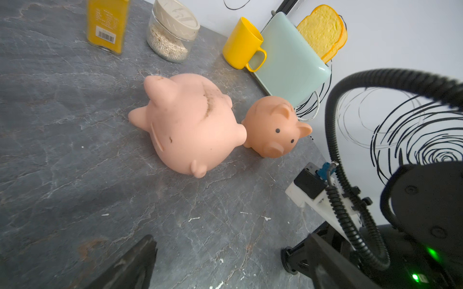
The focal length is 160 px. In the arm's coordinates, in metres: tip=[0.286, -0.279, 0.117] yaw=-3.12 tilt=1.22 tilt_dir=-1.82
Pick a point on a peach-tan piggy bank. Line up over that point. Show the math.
Peach-tan piggy bank: pixel (187, 118)
Going straight down, the gripper lands at: (165, 255)
Offset right in the image ~ -0.033 m (measured in the arm's xy plane; from this camera angle, the point appears right of the landing spot)
Offset up in the image ~ 0.094 m
Image right, in the arm's axes = (cos(yaw), sin(yaw)) = (cos(-3.12), sin(-3.12)) = (-1.000, -0.022)
Image up, in the arm's axes = (-sin(yaw), cos(yaw)) = (0.022, -1.000)
Move = offset right * image right + offset up * image up = -0.033 * (-1.000, -0.022) + 0.094 * (0.022, -1.000) = (0.035, -0.093) m
New position = tip + move = (0.286, -0.279) + (0.035, -0.093) = (0.321, -0.372) m
Distance to move = sqrt(0.035**2 + (-0.093)**2) = 0.099 m
Lined up to begin with (within 0.02 m)? 0.099 >= 0.02, so no
